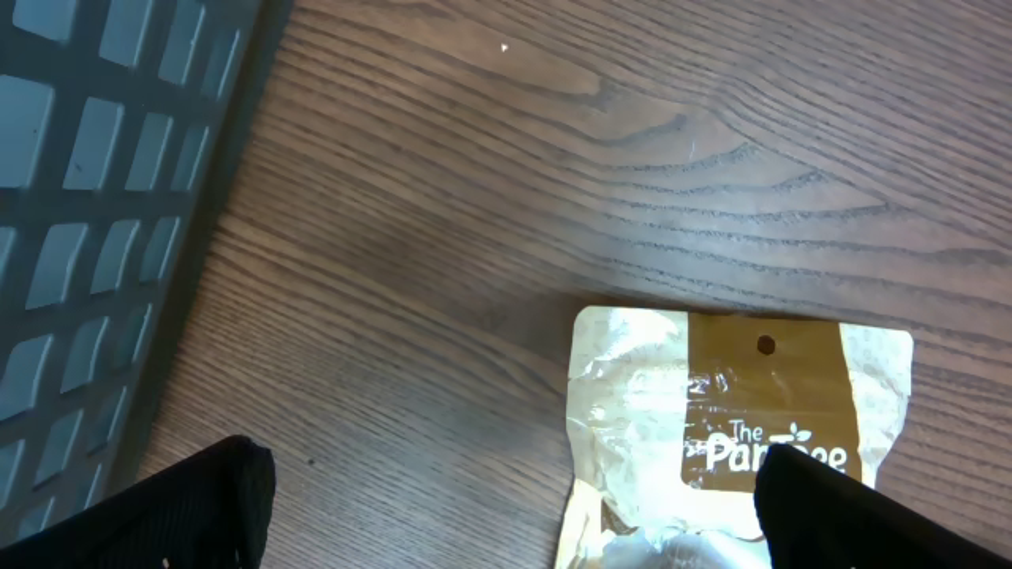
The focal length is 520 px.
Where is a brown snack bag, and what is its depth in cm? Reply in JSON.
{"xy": [701, 388], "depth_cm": 19.0}
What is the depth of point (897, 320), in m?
0.222
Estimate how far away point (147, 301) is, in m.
0.196
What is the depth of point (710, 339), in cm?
20.2
